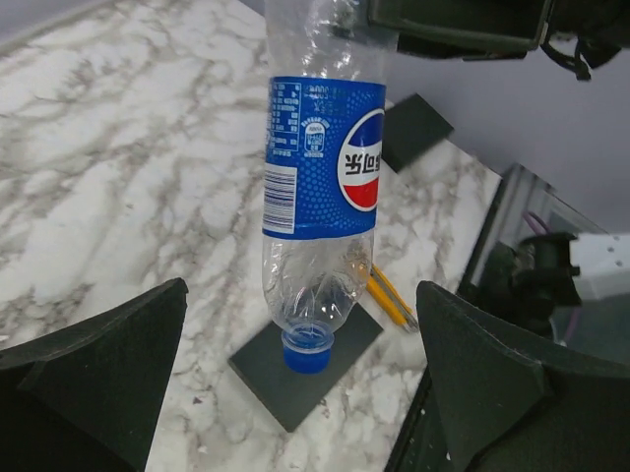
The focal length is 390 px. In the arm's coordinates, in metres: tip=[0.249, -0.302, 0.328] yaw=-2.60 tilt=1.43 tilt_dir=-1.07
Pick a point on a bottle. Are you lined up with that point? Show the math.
Bottle: at (327, 58)
Going straight down, the gripper lands at: (232, 407)
Gap right in the picture ~ 0.002 m
Gap up in the picture ~ 0.100 m
Picture right, in the arm's axes = (cos(yaw), sin(yaw)) = (cos(-2.60), sin(-2.60)) = (-0.857, -0.516)
Picture up, in the arm's axes = (-sin(yaw), cos(yaw)) = (0.516, -0.857)
Move = gap right * picture right + gap up * picture up = 0.002 * (-0.857, -0.516) + 0.100 * (0.516, -0.857) = (0.050, -0.087) m
Target = tip + move = (0.249, -0.302) + (0.050, -0.087) = (0.299, -0.389) m
Length of the move = sqrt(0.050**2 + (-0.087)**2) = 0.100 m
Lined up (within 0.02 m)? 0.100 >= 0.02, so no
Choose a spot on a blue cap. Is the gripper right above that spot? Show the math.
Blue cap: at (309, 341)
Going straight down, the gripper lands at: (232, 407)
Gap right in the picture ~ 0.025 m
Gap up in the picture ~ 0.007 m
Picture right, in the arm's axes = (cos(yaw), sin(yaw)) = (cos(-2.60), sin(-2.60)) = (-0.857, -0.516)
Picture up, in the arm's axes = (-sin(yaw), cos(yaw)) = (0.516, -0.857)
Move = gap right * picture right + gap up * picture up = 0.025 * (-0.857, -0.516) + 0.007 * (0.516, -0.857) = (-0.018, -0.019) m
Target = tip + move = (0.249, -0.302) + (-0.018, -0.019) = (0.231, -0.321) m
Length of the move = sqrt((-0.018)**2 + (-0.019)**2) = 0.026 m
Lined up (within 0.02 m)? 0.026 >= 0.02, so no
